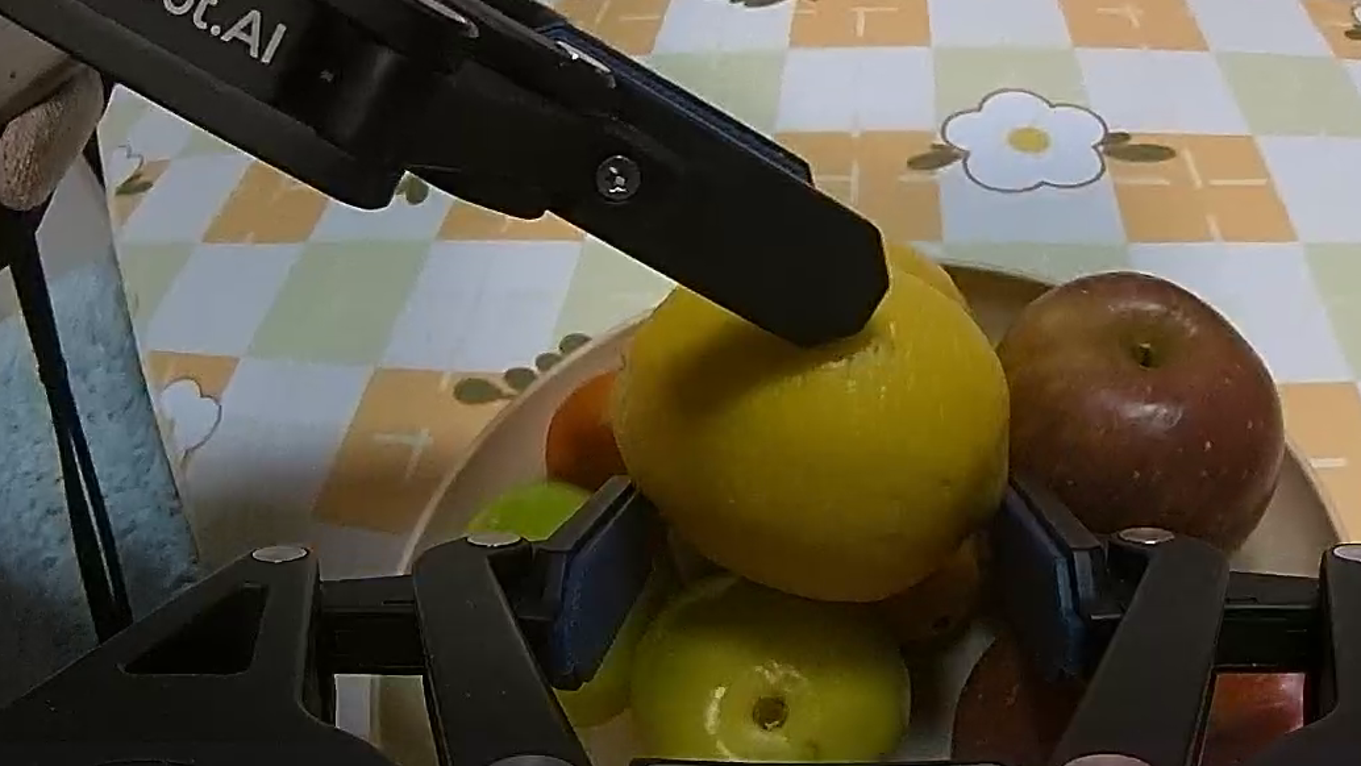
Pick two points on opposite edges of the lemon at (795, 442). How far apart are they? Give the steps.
Physical span ≈ 5.2 cm
Opposite edges: (624, 458), (1007, 424)
Span in the image = √((1007 - 624)² + (458 - 424)²) = 385 px
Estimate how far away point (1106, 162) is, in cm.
30.9
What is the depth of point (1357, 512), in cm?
20.5
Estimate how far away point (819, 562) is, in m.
0.122
